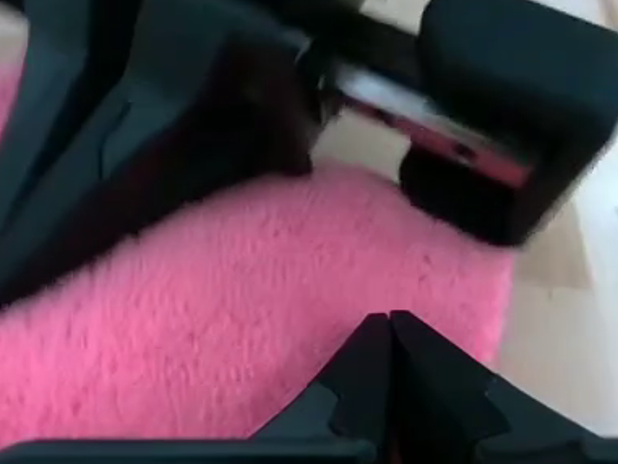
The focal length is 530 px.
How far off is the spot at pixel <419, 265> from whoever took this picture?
The distance between the lens and the spot at pixel <419, 265> is 12.6 centimeters.
